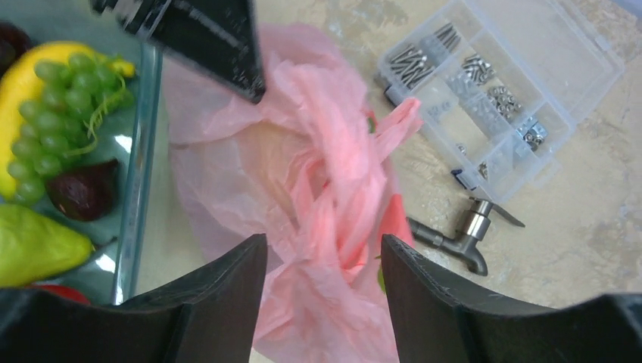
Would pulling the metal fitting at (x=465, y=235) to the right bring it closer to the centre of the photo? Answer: no
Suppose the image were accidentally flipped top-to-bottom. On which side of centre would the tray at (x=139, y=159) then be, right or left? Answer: left
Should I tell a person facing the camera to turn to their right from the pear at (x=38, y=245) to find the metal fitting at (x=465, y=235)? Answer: no
